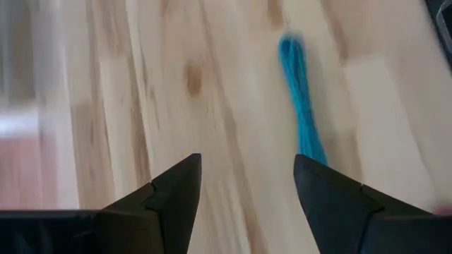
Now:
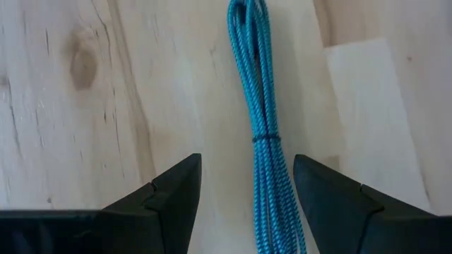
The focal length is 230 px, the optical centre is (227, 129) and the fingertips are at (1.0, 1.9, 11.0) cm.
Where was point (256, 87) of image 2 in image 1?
[298, 87]
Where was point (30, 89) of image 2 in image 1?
[165, 97]
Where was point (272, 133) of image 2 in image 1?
[308, 109]
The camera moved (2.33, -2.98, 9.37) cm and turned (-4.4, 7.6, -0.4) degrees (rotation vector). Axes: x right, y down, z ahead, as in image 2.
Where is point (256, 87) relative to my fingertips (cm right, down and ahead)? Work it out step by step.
Same point in image 1: (298, 87)
Lens distortion: small, but the shift is too small to rely on once the turn is undone
Depth ≈ 13.2 cm
Right of the camera = (x − centre x) × depth ÷ focal length = (256 − 227) × 13.2 ÷ 230 = 1.7 cm
Down from the camera = (y − centre y) × depth ÷ focal length = (87 − 129) × 13.2 ÷ 230 = -2.4 cm
Offset = (right, down, depth) − fingertips = (1.7, -2.4, 13.2) − (1.0, 1.9, 11.0) = (0.7, -4.3, 2.2) cm
Between the fingers? no
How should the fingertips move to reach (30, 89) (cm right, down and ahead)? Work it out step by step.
Same point in image 1: (165, 97)
Lens distortion: small
With the camera's turn undone = (165, 97) rotated by (4.4, -7.6, 0.4) degrees = (130, 76)
Parallax in x = 130 − 30 = 100 px
Pixels from centre = 130 − 227 = -97 px
Depth = (focal length × move right − pixels from centre × move ahead) ÷ parallax = (230 × 2.33 − (-97) × 9.37) ÷ 100 = (535.9 − (-908.89)) ÷ 100 = 1444.79 ÷ 100 = 14.4 cm
Right of the camera ≈ -12.6 cm
Down from the camera ≈ -2.5 cm
Offset = (right, down, depth) − fingertips = (-12.6, -2.5, 14.4) − (1.0, 1.9, 11.0) = (-13.6, -4.4, 3.4) cm
Between the fingers? no
